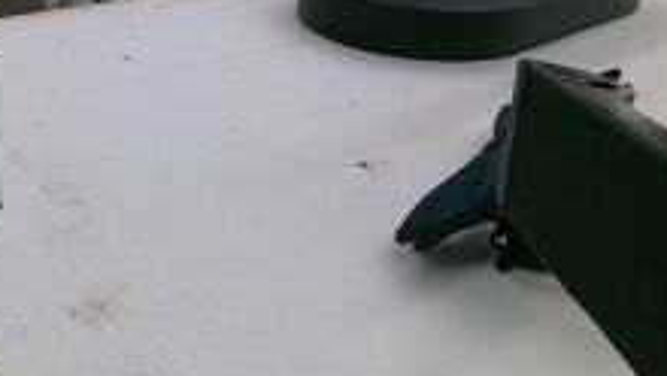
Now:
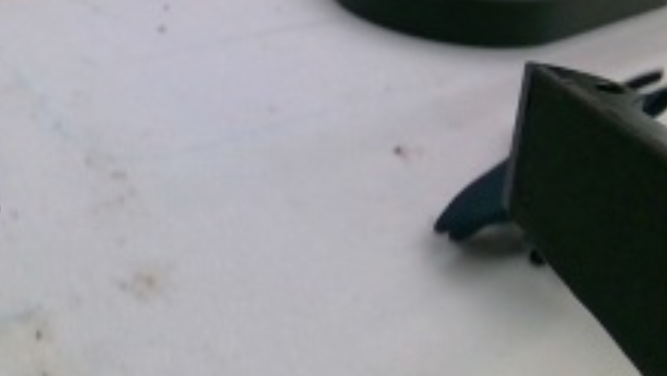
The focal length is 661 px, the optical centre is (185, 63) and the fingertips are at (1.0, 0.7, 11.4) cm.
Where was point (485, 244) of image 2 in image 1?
[451, 252]
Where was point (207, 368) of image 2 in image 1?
out of view
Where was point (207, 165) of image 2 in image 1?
[167, 187]
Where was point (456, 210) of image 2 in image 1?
[418, 220]
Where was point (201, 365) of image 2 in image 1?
out of view
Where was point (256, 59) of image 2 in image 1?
[221, 82]
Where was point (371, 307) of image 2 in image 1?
[331, 322]
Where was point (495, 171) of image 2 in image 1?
[455, 179]
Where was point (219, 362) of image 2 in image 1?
out of view
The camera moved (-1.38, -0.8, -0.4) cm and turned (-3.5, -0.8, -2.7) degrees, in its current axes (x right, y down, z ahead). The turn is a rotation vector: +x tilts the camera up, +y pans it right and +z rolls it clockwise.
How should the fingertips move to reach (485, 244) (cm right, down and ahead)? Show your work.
Same point in image 1: (451, 252)
Lens distortion: small
Corrected for the turn = (451, 252) rotated by (3.5, 0.8, 2.7) degrees = (449, 222)
Disparity in x = 449 - 485 = -36 px
Pixels from centre = 449 - 185 = 264 px
Depth = (focal length * move right - pixels from centre * move ahead) / disparity = (661 * (-1.38) - 264 * (-0.4)) / (-36) = (-912.18 - (-105.6)) / (-36) = -806.58 / (-36) = 22.4 cm
Right of the camera = (x - centre x) * depth / focal length = (485 - 185) * 22.4 / 661 = 10.2 cm
Down from the camera = (y - centre y) * depth / focal length = (244 - 63) * 22.4 / 661 = 6.1 cm
Offset = (right, down, depth) - fingertips = (10.2, 6.1, 22.4) - (1.0, 0.7, 11.4) = (9.2, 5.4, 11.0) cm
If I closed now, would that point be between the fingertips? no
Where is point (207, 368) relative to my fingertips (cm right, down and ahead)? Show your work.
Same point in image 1: out of view, so can't triangulate
Depth: about 17.0 cm
Right of the camera = (x - centre x) * depth / focal length = (207 - 185) * 17.0 / 661 = 0.6 cm
Down from the camera = (y - centre y) * depth / focal length = (368 - 63) * 17.0 / 661 = 7.8 cm
Offset = (right, down, depth) - fingertips = (0.6, 7.8, 17.0) - (1.0, 0.7, 11.4) = (-0.4, 7.1, 5.6) cm
If I closed now, would that point be between the fingertips? no
